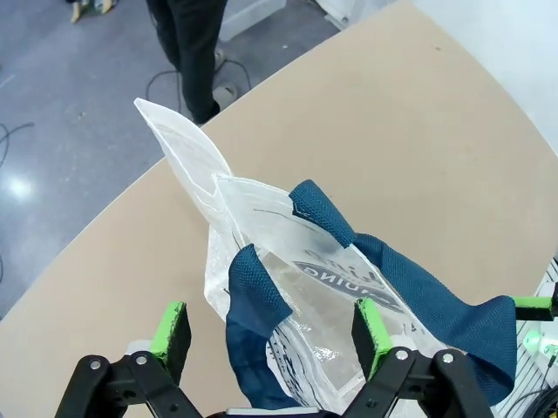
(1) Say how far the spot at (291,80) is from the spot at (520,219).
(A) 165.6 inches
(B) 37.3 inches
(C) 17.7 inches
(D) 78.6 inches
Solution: C
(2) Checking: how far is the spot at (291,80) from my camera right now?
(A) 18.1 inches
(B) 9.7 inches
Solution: A
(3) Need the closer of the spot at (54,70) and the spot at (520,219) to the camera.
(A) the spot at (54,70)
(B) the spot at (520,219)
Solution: B
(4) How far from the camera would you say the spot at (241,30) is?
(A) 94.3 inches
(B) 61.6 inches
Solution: B
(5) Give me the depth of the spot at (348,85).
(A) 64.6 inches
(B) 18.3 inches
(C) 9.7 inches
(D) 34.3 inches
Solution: B
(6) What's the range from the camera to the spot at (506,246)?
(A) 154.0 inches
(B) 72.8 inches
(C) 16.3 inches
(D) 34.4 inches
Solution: C
